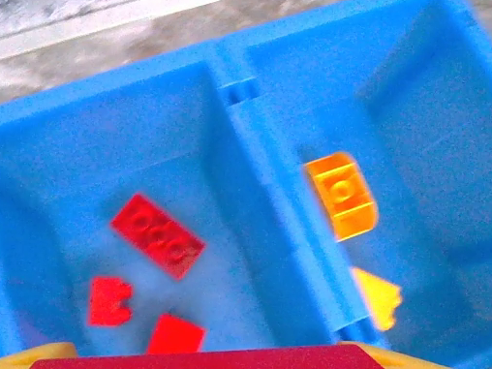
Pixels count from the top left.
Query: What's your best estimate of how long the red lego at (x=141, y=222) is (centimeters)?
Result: 6.4 cm
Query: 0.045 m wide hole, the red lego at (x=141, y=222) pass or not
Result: yes
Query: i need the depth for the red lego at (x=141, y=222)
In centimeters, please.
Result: 27.3 cm
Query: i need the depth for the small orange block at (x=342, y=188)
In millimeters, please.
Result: 269 mm
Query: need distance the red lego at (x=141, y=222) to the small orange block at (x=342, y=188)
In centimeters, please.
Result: 14.5 cm
